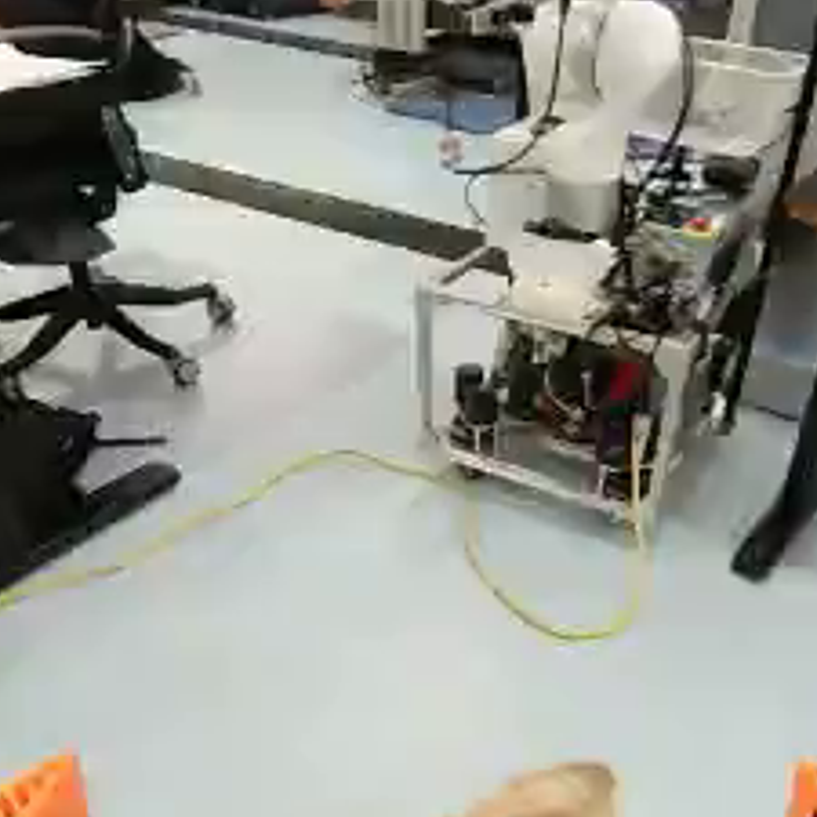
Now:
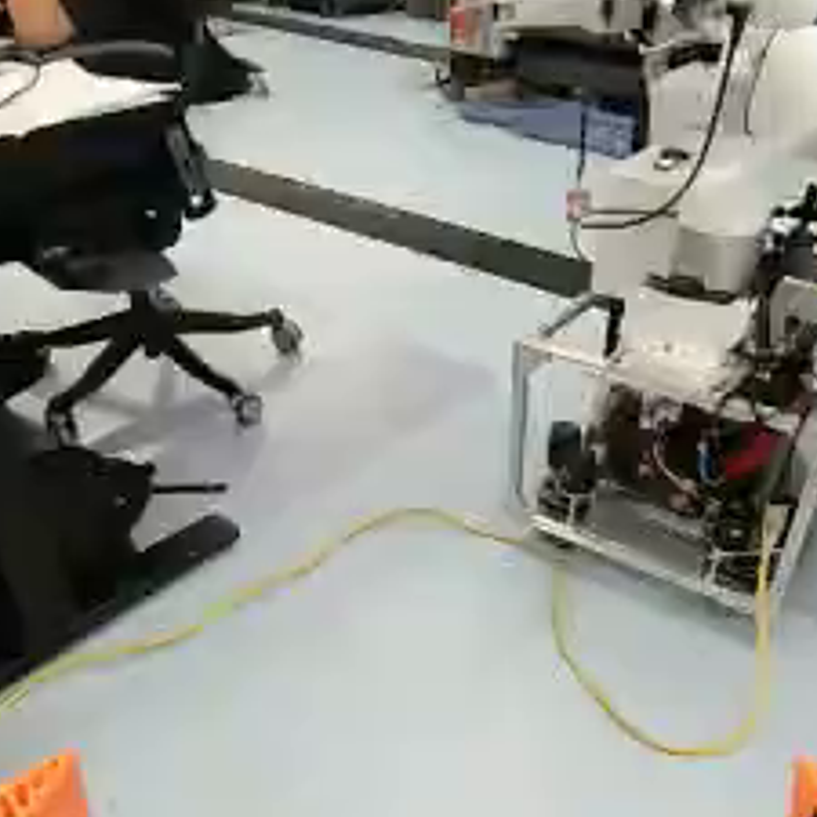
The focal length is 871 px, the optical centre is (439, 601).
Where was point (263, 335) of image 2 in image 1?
[198, 308]
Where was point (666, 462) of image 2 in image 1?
[556, 393]
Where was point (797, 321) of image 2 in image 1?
[657, 260]
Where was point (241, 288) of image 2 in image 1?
[177, 268]
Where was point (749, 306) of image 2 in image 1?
[614, 247]
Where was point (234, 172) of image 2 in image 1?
[168, 164]
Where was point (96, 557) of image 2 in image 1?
[47, 498]
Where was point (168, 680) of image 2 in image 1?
[118, 599]
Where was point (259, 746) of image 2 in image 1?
[201, 647]
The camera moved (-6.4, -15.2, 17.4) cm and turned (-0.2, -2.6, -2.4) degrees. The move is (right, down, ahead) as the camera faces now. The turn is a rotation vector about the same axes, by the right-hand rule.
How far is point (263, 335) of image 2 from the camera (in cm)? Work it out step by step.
In image 1: (198, 308)
Lens distortion: small
With the camera's turn undone = (198, 308) rotated by (0.2, 2.6, 2.4) degrees = (252, 299)
Disparity in y = 299 - 335 = -36 px
Pixels from centre = 299 - 601 = -302 px
Depth = (focal length * move down - pixels from centre * move ahead) / disparity = (871 * (-15.2) - (-302) * 17.4) / (-36) = (-13239.2 - (-5254.8)) / (-36) = -7984.4 / (-36) = 221.8 cm
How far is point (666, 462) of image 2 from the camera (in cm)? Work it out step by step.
In image 1: (556, 393)
Lens distortion: small
With the camera's turn undone = (556, 393) rotated by (0.2, 2.6, 2.4) degrees = (605, 394)
Disparity in y = 394 - 462 = -68 px
Pixels from centre = 394 - 601 = -207 px
Depth = (focal length * move down - pixels from centre * move ahead) / disparity = (871 * (-15.2) - (-207) * 17.4) / (-68) = (-13239.2 - (-3601.8)) / (-68) = -9637.4 / (-68) = 141.7 cm
